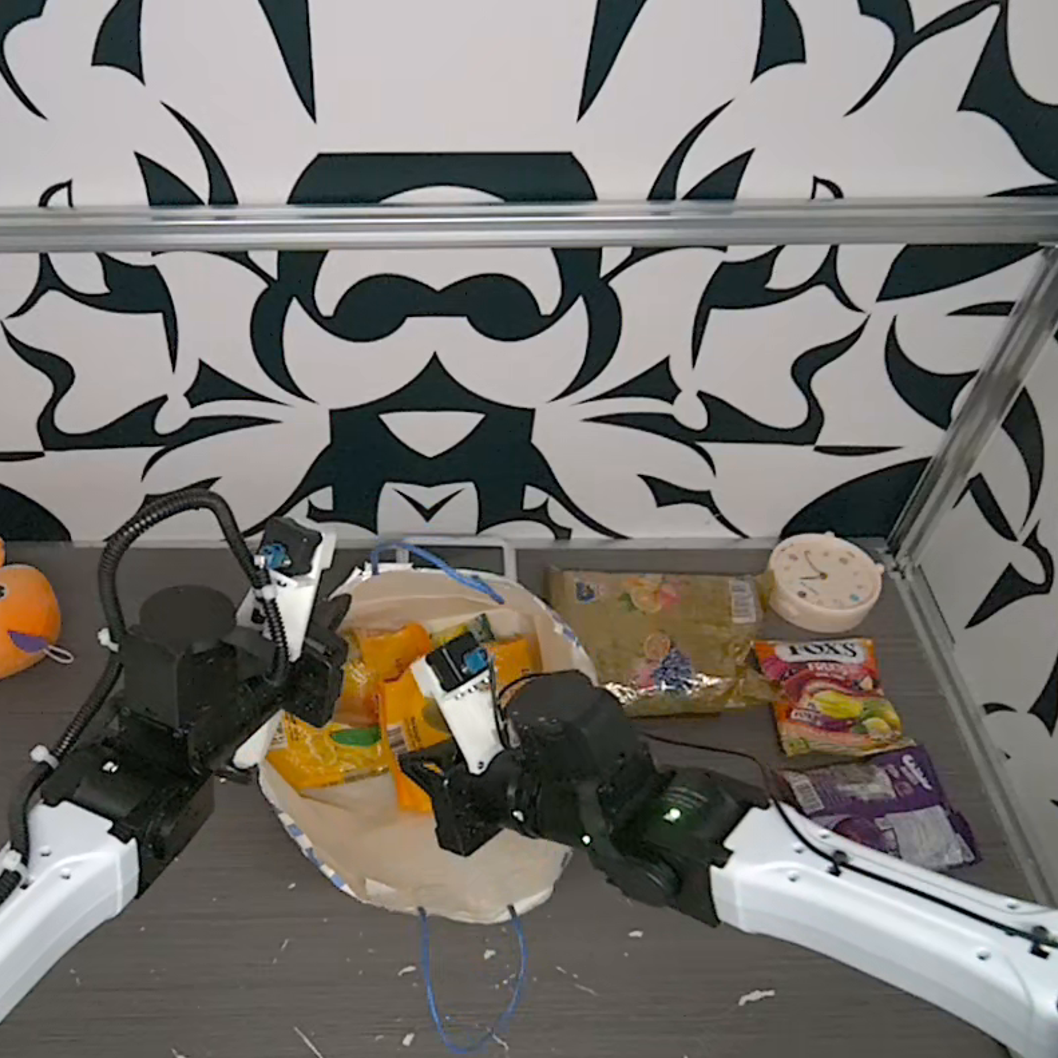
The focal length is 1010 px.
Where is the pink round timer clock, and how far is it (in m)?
(821, 582), 1.168 m
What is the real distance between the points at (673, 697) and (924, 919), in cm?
54.7
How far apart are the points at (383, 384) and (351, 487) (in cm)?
14.8
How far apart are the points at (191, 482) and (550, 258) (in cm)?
48.5
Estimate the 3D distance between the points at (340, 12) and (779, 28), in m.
0.36
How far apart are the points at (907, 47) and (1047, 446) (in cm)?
42.3
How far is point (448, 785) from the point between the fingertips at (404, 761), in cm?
11.3
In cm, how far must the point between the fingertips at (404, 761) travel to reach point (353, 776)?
20.9
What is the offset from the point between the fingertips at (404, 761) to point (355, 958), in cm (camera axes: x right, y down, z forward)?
-4.2, 18.8, 10.6
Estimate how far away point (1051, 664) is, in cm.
100.8
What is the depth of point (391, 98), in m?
0.88
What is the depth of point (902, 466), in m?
1.19
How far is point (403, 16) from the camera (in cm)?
82.9
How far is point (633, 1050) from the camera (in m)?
0.86
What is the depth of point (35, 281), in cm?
101.3
